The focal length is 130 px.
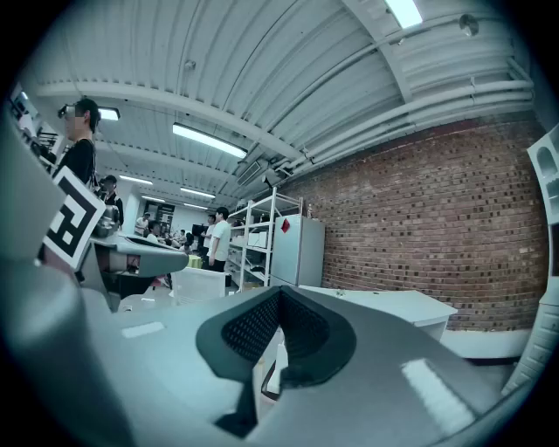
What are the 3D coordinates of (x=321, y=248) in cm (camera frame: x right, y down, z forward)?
(56.9, 37.5, 175.8)

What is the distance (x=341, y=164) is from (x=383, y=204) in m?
0.911

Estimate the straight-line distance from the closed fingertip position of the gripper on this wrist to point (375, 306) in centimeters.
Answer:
103.8

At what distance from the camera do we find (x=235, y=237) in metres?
3.430

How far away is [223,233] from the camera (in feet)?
6.871

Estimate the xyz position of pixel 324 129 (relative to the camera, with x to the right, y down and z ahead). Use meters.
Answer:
(0.679, -1.424, 1.754)

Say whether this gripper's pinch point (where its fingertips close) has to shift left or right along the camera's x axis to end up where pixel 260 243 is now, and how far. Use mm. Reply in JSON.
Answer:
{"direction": "left", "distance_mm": 327}

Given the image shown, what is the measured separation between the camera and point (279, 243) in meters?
1.760

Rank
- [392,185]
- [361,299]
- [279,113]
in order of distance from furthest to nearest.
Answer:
[279,113], [392,185], [361,299]

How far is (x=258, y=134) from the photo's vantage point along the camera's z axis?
1.827m

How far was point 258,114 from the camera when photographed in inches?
62.76

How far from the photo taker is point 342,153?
5.375ft

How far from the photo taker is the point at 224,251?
214.0 cm

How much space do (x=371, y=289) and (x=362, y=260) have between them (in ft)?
1.146

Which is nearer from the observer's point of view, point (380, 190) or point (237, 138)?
point (380, 190)

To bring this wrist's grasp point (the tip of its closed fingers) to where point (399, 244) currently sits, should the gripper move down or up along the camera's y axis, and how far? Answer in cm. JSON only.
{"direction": "down", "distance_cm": 18.3}

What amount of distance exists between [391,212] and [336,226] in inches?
28.84

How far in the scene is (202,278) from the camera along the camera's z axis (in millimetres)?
874

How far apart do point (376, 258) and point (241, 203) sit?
3296mm

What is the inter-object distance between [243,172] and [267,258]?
256.1 centimetres

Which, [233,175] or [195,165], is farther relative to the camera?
[233,175]

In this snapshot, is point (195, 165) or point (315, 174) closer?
point (315, 174)

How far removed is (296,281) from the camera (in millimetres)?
1424

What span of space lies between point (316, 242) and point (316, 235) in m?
0.092

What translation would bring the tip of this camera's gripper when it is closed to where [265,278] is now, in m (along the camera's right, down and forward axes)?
(-0.204, 0.778, 1.698)

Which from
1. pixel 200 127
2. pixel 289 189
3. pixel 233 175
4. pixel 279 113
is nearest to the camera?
pixel 279 113

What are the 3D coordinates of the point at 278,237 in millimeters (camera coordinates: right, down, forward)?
(-34, 230, 1811)
